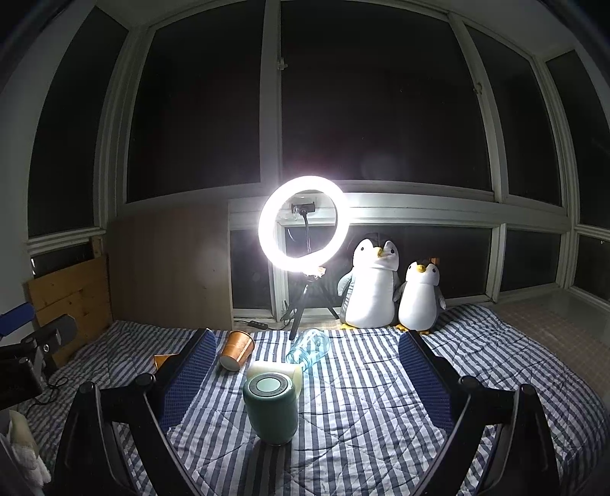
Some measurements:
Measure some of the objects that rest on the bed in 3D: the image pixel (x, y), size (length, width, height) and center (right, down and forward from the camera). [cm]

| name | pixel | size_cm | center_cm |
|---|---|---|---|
| green cylindrical speaker | [270, 398] | [6.9, 6.0, 11.4] | [-4.8, 24.4, 28.0] |

